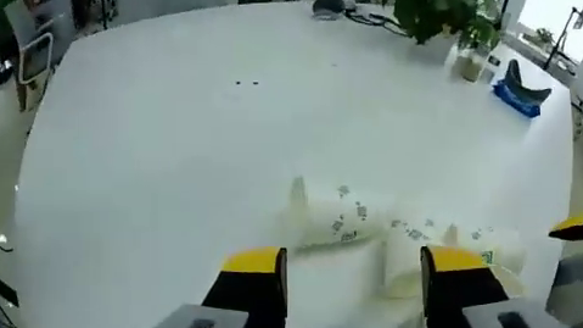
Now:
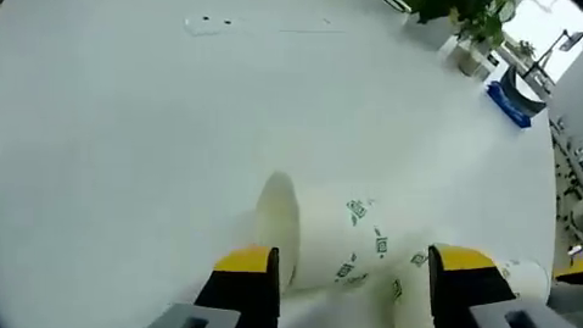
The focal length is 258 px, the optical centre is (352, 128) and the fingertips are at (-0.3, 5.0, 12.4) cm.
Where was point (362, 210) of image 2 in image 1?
[346, 190]
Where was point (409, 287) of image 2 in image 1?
[397, 249]
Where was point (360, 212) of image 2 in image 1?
[345, 191]
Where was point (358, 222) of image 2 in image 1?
[344, 197]
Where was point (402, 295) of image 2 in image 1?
[391, 254]
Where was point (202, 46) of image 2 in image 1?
[230, 102]
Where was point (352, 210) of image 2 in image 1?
[340, 191]
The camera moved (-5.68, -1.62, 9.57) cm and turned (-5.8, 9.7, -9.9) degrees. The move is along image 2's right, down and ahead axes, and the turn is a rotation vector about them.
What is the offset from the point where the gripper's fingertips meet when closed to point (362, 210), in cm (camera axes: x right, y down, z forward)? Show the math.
Same point in image 1: (346, 190)
Lens distortion: small
Corrected for the turn = (346, 190) rotated by (5.8, -9.7, 9.9) degrees = (294, 158)
Parallax in x = 294 - 362 = -68 px
Pixels from centre = 294 - 352 = -58 px
Depth = (focal length × move right - pixels from centre × move ahead) / parallax = (258 × (-5.68) - (-58) × 9.57) / (-68) = (-1465.44 - (-555.06)) / (-68) = -910.38 / (-68) = 13.4 cm
Right of the camera = (x - centre x) × depth / focal length = (362 - 352) × 13.4 / 258 = 0.5 cm
Down from the camera = (y - centre y) × depth / focal length = (210 - 128) × 13.4 / 258 = 4.3 cm
From the fingertips = (right, down, depth) - fingertips = (0.5, 4.3, 13.4) - (-0.3, 5.0, 12.4) = (0.8, -0.7, 1.0) cm
Between the fingers? maybe
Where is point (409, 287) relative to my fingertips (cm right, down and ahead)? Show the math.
Same point in image 1: (397, 249)
Lens distortion: too large to triangulate
Estimated depth ≈ 14.3 cm
Right of the camera ≈ 3.8 cm
Down from the camera ≈ 10.4 cm
From the fingertips = (right, down, depth) - fingertips = (3.8, 10.4, 14.3) - (-0.3, 5.0, 12.4) = (4.1, 5.4, 1.9) cm
Between the fingers? no
